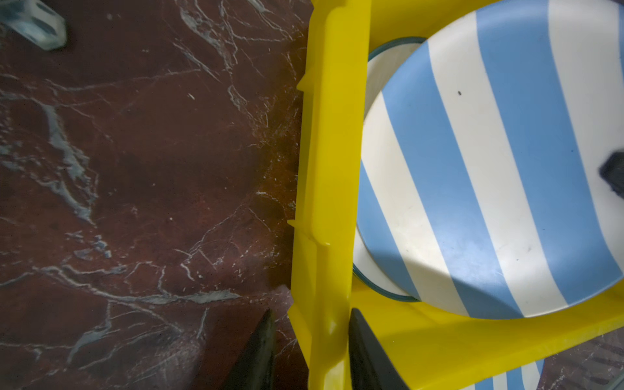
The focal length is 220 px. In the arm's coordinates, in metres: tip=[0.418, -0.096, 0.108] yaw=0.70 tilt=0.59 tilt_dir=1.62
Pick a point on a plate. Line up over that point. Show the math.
Plate: at (490, 213)
Spot straight below the gripper: (309, 320)
Error right in the picture ≈ 0.138 m
Error up in the picture ≈ 0.038 m
Picture right, in the arm's axes = (cos(yaw), sin(yaw)) = (cos(0.70), sin(0.70)) = (0.765, 0.644)
Picture up, in the arm's axes = (-sin(yaw), cos(yaw)) = (-0.644, 0.765)
Move = error right × picture right + error up × picture up = 0.138 × (0.765, 0.644) + 0.038 × (-0.644, 0.765) = (0.081, 0.118) m
Target = tip + move = (0.418, -0.096) + (0.081, 0.118) = (0.499, 0.022) m
Length of the move = √(0.081² + 0.118²) = 0.143 m
Lined up to begin with (within 0.02 m)? 0.143 ≥ 0.02, so no
